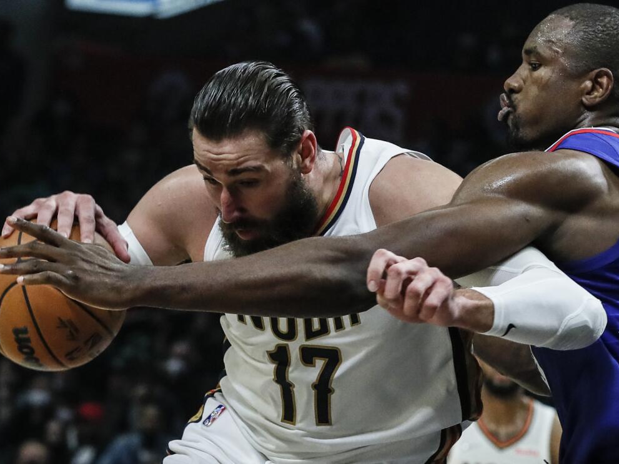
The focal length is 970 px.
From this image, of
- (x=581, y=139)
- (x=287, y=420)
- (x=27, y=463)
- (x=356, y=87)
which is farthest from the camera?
(x=356, y=87)

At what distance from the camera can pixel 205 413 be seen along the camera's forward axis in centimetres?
349

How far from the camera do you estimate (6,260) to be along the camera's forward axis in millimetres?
3245

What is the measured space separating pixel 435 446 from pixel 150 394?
5.83 meters

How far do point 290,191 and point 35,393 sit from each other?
22.2 ft

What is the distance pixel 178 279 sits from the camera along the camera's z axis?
247 centimetres

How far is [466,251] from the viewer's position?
2.46 meters

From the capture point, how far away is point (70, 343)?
10.5ft

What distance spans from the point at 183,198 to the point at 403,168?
82 cm

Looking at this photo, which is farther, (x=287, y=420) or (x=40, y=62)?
(x=40, y=62)

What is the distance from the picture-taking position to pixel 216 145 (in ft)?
9.41

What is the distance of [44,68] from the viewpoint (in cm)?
1340

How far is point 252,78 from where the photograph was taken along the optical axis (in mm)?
3011

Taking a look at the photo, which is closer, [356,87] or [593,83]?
[593,83]

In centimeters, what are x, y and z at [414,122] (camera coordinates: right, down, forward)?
(132, -138, 1222)

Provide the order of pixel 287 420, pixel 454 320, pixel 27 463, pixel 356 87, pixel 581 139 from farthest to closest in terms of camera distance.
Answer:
pixel 356 87
pixel 27 463
pixel 287 420
pixel 581 139
pixel 454 320

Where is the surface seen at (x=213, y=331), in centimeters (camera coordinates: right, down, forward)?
(-98, 102, 999)

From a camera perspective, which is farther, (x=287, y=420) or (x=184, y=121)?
(x=184, y=121)

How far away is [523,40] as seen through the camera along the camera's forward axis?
1292cm

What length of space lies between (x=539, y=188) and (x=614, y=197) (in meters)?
0.21

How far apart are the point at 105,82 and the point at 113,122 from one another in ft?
1.73

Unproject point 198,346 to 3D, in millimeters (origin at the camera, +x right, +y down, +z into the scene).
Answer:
(-1115, 1160, 9840)

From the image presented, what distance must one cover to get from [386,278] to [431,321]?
5.5 inches
